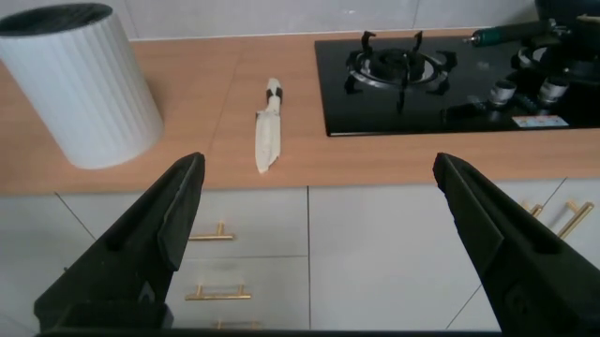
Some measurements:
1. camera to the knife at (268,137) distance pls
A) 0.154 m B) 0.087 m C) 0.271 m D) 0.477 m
D)
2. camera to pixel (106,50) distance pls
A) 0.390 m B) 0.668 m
A)
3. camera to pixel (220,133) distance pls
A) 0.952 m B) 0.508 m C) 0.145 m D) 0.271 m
B)
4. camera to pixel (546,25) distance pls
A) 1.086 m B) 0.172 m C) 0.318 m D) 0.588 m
D)
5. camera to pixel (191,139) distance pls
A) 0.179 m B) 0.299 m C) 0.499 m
C)
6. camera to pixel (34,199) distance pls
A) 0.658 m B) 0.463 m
B)
